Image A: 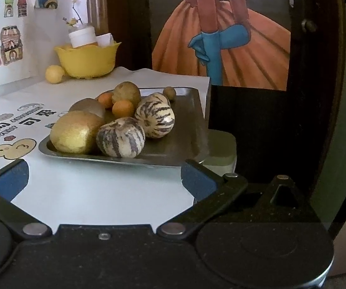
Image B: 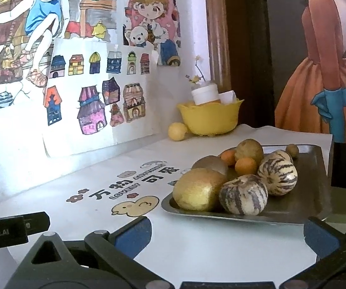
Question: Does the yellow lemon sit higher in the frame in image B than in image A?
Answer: No

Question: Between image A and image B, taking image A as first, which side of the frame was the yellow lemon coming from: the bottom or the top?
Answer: The top

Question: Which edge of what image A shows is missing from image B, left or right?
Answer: Right

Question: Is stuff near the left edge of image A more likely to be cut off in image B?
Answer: No

